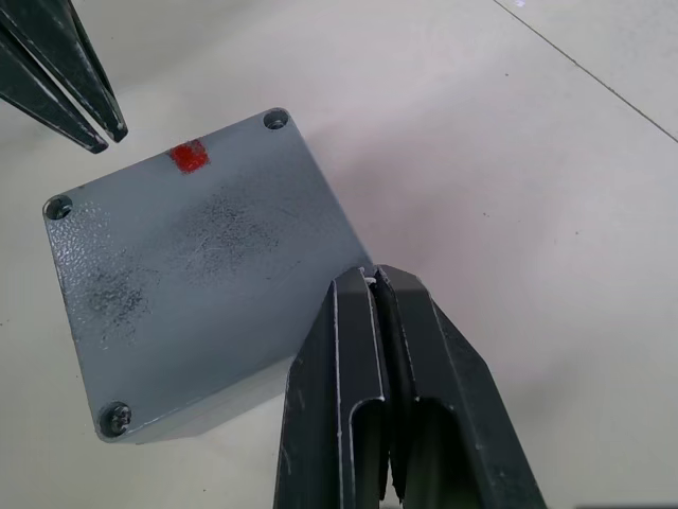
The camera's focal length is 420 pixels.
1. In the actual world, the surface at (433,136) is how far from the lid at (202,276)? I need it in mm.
Roughly 131 millimetres in a straight line.
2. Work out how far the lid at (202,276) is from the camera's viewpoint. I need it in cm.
It's roughly 11 centimetres from the lens.
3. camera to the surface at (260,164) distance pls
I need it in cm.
I'd say 12 centimetres.
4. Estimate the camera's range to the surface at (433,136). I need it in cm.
About 19 centimetres from the camera.
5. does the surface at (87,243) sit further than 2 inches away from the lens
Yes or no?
yes
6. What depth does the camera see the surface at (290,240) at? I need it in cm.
Around 11 centimetres.
